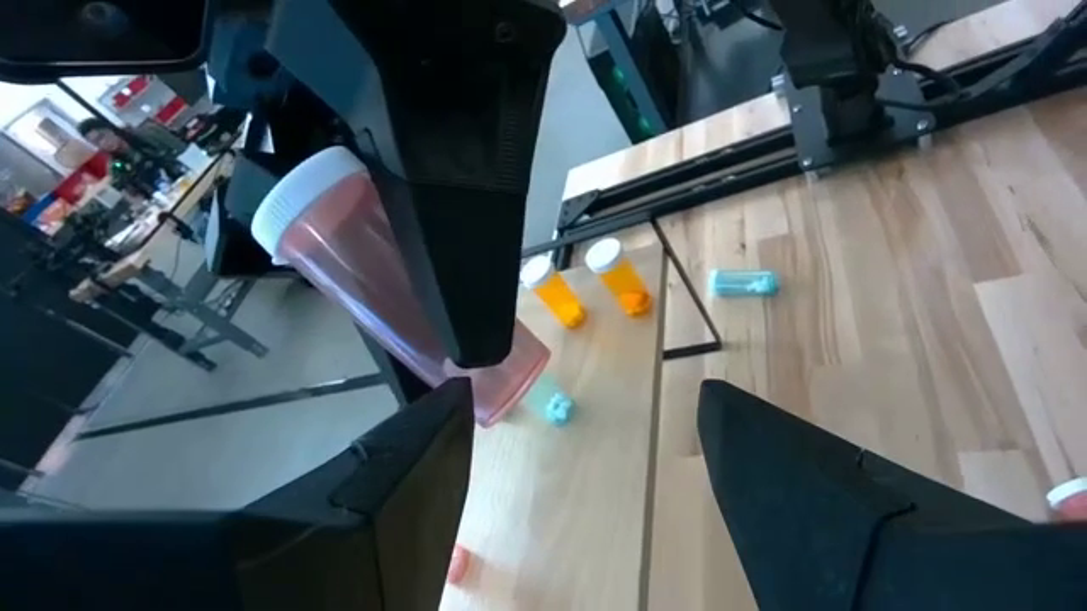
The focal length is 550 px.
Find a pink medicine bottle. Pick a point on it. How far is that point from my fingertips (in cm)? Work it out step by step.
Where the fingertips would meet: at (597, 406), depth ≈ 11.0 cm
Pink medicine bottle: at (366, 280), depth ≈ 11.3 cm
Ahead = object depth - fingertip depth = 11.3 - 11.0 = 0.3 cm
Right of the fingertips ≈ -4.7 cm
Down from the fingertips ≈ -2.5 cm
Distance = sqrt(ahead^2 + right^2 + down^2) = sqrt(0.3^2 + (-4.7)^2 + (-2.5)^2) = 5.3 cm
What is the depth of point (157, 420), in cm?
351.9
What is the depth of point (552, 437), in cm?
37.9
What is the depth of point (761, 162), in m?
0.650
